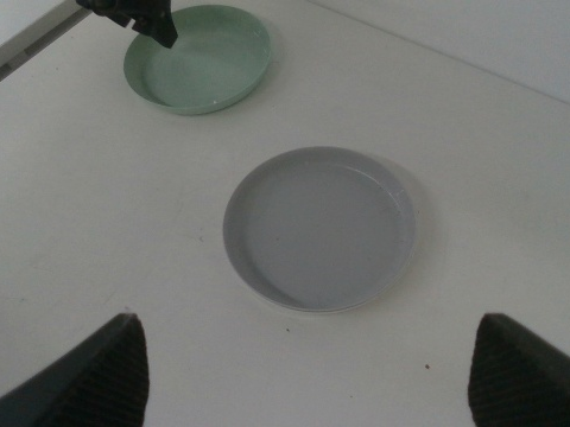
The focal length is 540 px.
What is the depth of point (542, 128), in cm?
57.8
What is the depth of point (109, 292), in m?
0.516
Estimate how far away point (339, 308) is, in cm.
46.8
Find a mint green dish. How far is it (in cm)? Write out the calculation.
Pixel: (194, 77)
Edges: (144, 98), (259, 21)
Size in pixels = √((259 - 144)² + (98 - 21)²) = 138 px
True size ≈ 18.0 cm
Distance from the camera = focal length × true size / size in pixels = 540 × 18.0 / 138 = 70.4 cm
